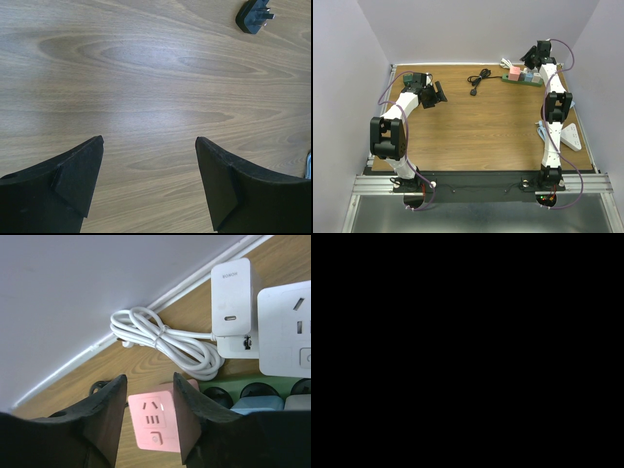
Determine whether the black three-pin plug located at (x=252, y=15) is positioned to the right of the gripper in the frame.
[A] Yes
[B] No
A
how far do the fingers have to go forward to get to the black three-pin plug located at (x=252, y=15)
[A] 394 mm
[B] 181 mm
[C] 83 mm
B
